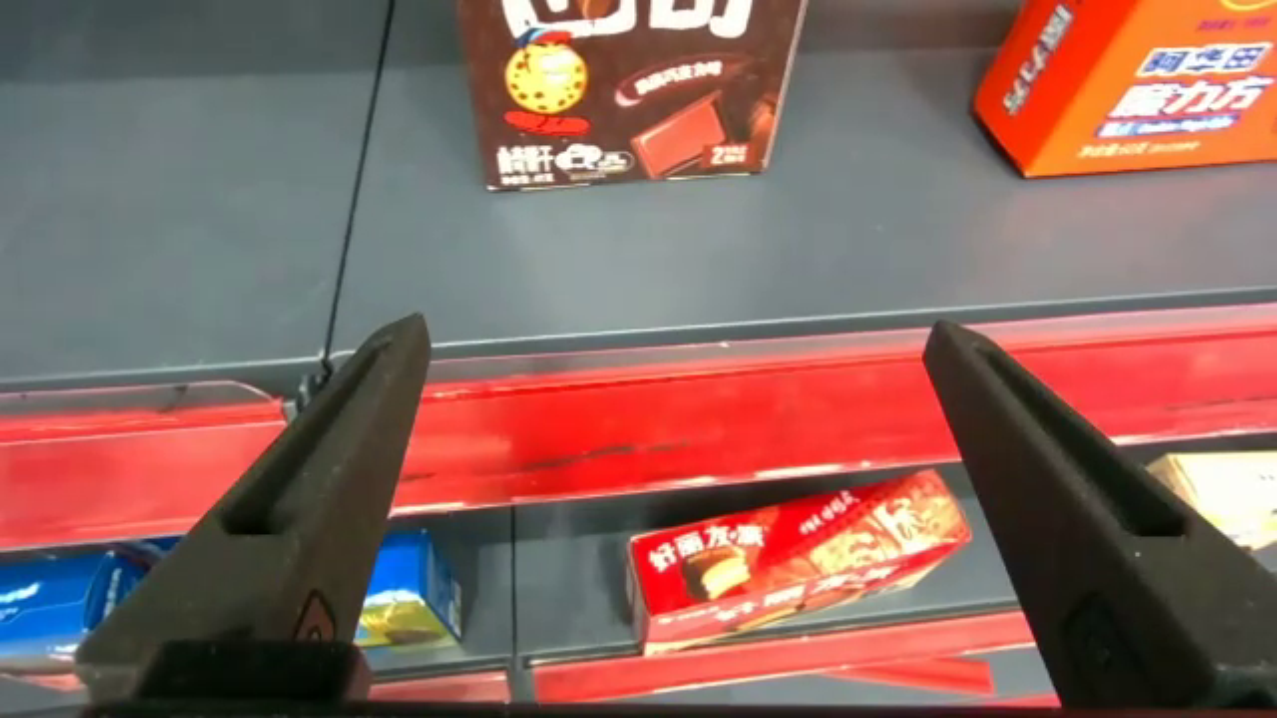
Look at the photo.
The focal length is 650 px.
In a selfie-style mirrored version of this photo, is the bright orange box near (x=1128, y=82) on the right side?
no

Imagine arms parked at each side of the frame. Which arm, left or right, would need to stretch more to reach the bright orange box near (x=1128, y=82)?
left

